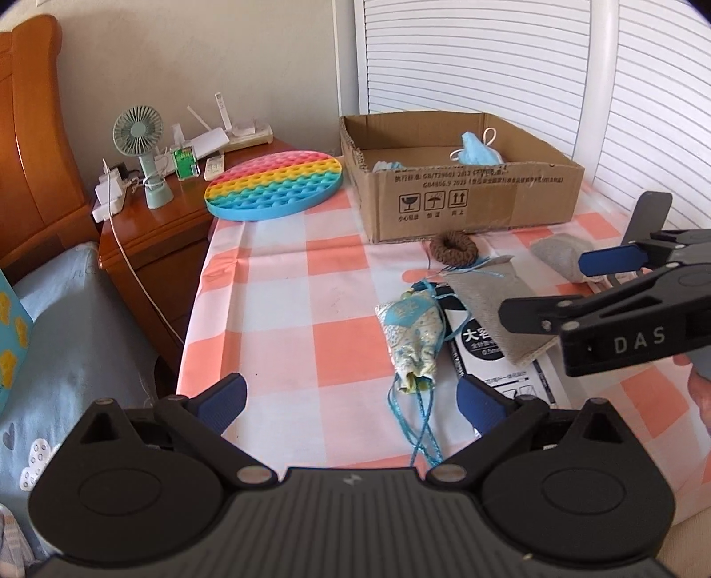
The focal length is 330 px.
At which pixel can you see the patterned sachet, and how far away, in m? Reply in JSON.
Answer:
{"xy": [410, 337], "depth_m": 0.208}

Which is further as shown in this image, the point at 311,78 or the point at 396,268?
the point at 311,78

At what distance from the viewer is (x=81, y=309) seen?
1.327 feet

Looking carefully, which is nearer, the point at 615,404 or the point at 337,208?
the point at 615,404

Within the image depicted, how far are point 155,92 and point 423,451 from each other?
964mm

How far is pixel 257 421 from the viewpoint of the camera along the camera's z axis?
0.20 meters

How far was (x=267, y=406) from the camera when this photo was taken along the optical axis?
0.674 ft

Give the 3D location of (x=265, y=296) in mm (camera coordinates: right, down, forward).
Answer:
(-74, -3, 279)

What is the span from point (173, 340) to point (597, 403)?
724 mm

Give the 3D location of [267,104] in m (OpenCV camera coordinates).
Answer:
(-0.250, -0.581, 0.844)

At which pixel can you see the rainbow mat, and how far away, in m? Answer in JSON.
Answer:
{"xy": [276, 184], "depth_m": 0.416}

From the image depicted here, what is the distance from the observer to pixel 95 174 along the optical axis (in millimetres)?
658

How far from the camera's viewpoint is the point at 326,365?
0.747ft

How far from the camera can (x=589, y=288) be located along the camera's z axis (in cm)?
26.0

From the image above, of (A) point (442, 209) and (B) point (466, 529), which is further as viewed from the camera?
(A) point (442, 209)

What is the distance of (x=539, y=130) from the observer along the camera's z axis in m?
0.52

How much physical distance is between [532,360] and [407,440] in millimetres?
96

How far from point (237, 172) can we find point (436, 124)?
0.32 meters

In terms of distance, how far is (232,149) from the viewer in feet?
2.43
